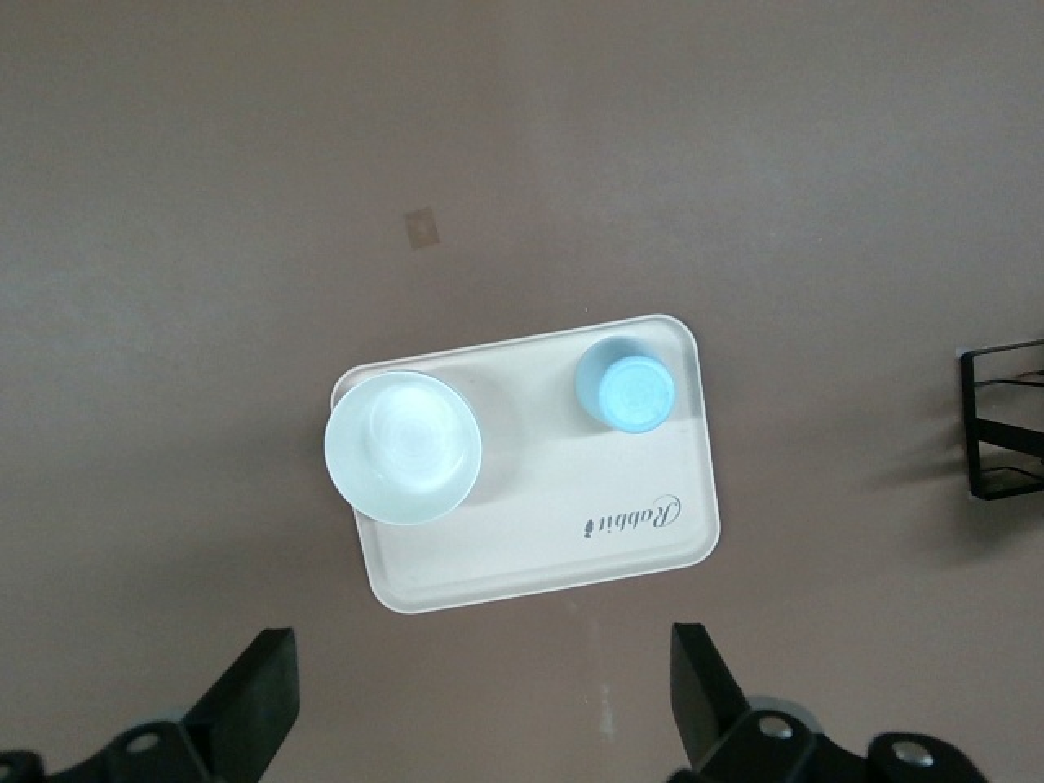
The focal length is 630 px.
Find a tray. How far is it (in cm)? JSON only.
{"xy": [575, 504], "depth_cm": 54.8}
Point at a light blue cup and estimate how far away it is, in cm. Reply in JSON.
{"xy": [625, 387], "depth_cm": 44.1}
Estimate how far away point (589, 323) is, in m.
0.53
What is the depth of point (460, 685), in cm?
57.1
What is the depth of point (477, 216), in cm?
51.3
